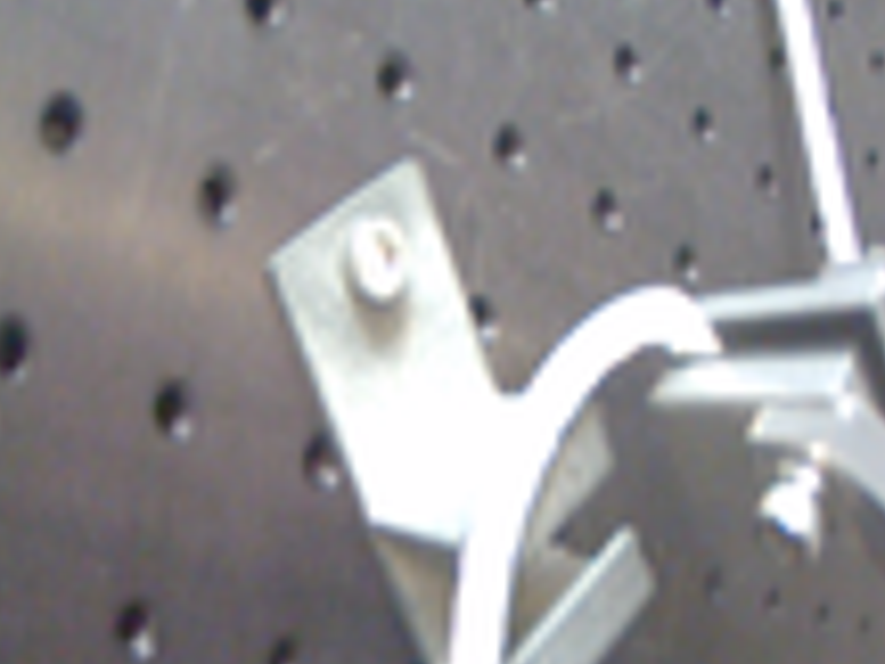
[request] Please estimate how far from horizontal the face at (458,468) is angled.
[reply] around 87°
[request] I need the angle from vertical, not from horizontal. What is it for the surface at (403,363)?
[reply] around 89°
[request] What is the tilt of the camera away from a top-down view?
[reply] around 33°
